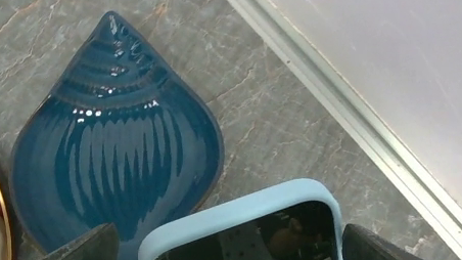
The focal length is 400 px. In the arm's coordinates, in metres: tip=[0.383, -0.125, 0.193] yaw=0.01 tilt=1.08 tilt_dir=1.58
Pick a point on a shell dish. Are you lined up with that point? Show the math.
Shell dish: at (119, 136)
Going straight down, the gripper lands at: (229, 233)
Error right in the picture ≈ -0.089 m
Error up in the picture ≈ 0.091 m
Picture right, in the arm's axes = (cos(yaw), sin(yaw)) = (cos(0.01), sin(0.01)) = (1.000, 0.010)
Picture up, in the arm's axes = (-sin(yaw), cos(yaw)) = (-0.010, 1.000)
Move = error right · picture right + error up · picture up = -0.089 · (1.000, 0.010) + 0.091 · (-0.010, 1.000) = (-0.090, 0.090) m
New position = tip + move = (0.383, -0.125) + (-0.090, 0.090) = (0.293, -0.035) m
Distance to move = √((-0.090)² + 0.090²) = 0.127 m
Lined up (within 0.02 m)? 0.127 ≥ 0.02, so no
